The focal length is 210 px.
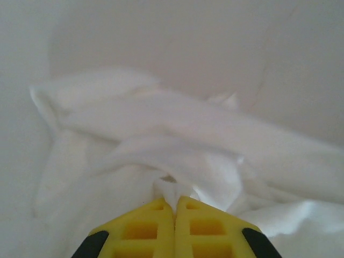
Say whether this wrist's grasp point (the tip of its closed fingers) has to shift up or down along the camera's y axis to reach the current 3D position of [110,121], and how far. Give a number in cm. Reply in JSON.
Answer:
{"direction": "up", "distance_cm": 4.1}

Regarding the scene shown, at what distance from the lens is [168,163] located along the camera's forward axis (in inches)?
5.19

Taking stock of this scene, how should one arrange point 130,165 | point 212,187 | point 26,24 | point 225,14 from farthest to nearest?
1. point 225,14
2. point 26,24
3. point 130,165
4. point 212,187

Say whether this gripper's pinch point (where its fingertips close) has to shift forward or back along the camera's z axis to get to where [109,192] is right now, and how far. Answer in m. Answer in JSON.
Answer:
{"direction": "forward", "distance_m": 0.065}

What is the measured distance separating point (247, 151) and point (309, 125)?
91 millimetres

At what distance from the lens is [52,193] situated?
7.14 inches

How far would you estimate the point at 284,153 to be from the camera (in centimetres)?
20.2

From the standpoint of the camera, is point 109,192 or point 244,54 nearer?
point 109,192

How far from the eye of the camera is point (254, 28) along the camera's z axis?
261mm

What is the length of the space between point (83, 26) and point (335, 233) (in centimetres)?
31.5

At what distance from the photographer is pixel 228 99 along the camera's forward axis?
22.9 cm

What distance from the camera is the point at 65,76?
0.706 feet

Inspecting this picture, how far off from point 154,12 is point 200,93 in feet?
0.38

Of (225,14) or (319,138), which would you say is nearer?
(319,138)

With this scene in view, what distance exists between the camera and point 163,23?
24.7 centimetres

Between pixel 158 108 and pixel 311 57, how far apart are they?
8.24 inches

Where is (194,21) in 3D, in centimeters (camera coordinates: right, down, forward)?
(2.7, -13.0, 25.4)

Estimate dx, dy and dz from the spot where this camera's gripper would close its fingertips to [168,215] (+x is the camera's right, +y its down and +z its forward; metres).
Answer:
(-0.003, -0.005, -0.020)

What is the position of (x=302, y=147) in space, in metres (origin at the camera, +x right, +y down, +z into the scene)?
(0.127, 0.019, 0.205)

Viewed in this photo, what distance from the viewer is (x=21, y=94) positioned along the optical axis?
20.5 cm

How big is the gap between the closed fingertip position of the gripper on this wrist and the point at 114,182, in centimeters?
7.8

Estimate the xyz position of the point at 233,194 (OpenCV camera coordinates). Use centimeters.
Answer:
(3.8, 4.1, 13.1)

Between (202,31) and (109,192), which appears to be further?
(202,31)

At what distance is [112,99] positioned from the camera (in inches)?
7.49

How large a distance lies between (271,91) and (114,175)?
192mm

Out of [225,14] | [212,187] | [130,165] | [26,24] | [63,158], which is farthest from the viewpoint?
[225,14]

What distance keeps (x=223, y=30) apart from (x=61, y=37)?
18.7cm
